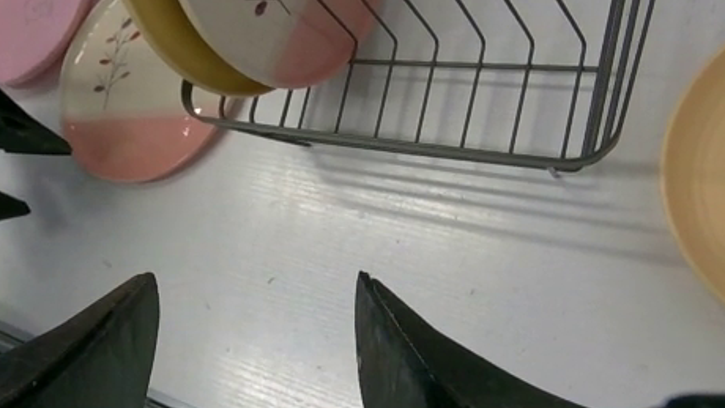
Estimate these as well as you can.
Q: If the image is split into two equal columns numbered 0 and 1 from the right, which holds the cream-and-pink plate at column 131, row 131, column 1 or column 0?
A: Column 1
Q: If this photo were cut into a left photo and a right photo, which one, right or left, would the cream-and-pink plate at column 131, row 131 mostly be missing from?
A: Right
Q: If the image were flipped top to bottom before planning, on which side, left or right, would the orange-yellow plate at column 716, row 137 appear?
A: Right
